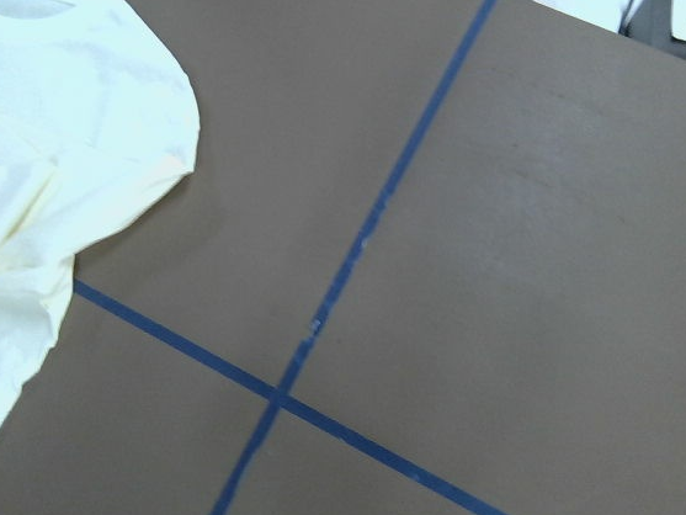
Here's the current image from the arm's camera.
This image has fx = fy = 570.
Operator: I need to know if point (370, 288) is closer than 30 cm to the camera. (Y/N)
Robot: N
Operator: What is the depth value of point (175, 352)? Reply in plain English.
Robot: Point (175, 352) has a depth from the camera of 43 cm.
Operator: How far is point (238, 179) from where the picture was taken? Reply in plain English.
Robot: In camera coordinates, point (238, 179) has a depth of 47 cm.
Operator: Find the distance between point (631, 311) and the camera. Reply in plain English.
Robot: Relative to the camera, point (631, 311) sits at a depth of 43 cm.
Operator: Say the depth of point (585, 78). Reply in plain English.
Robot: From the viewpoint of this photo, point (585, 78) is 48 cm away.
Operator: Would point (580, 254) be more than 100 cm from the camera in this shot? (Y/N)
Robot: N
